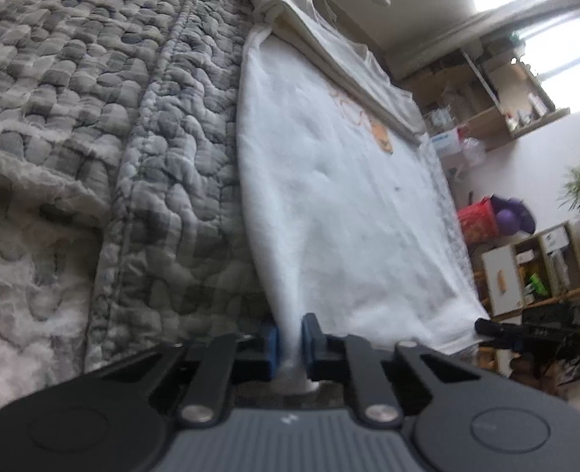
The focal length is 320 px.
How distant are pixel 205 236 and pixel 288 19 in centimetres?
24.4

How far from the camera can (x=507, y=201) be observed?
1.61 meters

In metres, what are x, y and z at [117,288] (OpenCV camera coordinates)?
(-0.078, 0.023, 0.126)

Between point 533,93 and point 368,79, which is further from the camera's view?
point 533,93

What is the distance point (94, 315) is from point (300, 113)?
0.21m

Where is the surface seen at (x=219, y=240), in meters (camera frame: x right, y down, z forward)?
(-0.036, 0.002, 0.159)

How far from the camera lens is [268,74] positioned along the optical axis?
23.4 cm

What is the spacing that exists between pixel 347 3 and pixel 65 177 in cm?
263.0

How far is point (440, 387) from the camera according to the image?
0.213 ft

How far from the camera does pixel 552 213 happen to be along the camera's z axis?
1.48 metres

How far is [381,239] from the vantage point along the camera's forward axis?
280 millimetres

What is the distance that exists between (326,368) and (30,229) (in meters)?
0.14

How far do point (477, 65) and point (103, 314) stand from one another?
3036 millimetres

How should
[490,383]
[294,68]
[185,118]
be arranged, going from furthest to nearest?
[294,68] → [185,118] → [490,383]

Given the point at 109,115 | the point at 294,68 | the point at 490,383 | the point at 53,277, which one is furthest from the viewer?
the point at 294,68

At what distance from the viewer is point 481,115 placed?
1.83 metres

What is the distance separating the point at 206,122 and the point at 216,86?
0.128 feet

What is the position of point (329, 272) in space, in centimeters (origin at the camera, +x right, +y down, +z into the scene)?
(2.6, 2.4, 20.7)

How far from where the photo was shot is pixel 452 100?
7.348 ft

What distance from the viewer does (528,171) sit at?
1.70m

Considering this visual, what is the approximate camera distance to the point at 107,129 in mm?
143

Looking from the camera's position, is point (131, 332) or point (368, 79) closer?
point (131, 332)

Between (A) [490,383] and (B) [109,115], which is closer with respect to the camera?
(A) [490,383]
